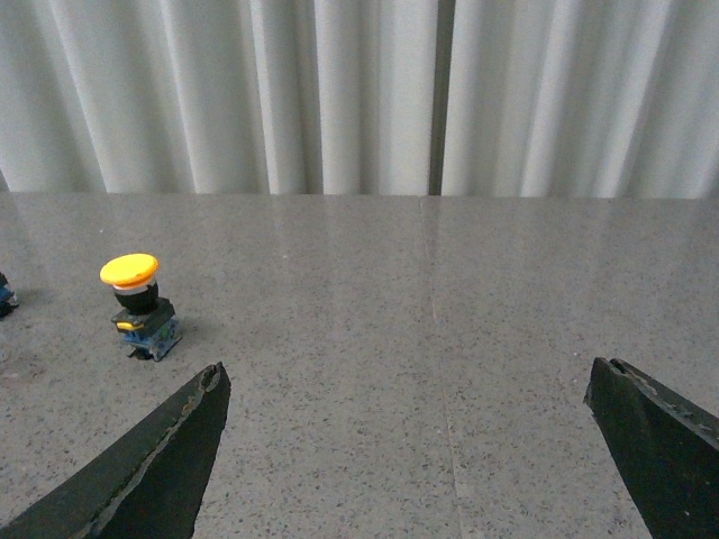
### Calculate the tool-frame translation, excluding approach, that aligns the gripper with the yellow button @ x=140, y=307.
The gripper should go 16.7cm to the left and 11.2cm down.

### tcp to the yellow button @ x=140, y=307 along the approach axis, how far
It's 19.1cm.

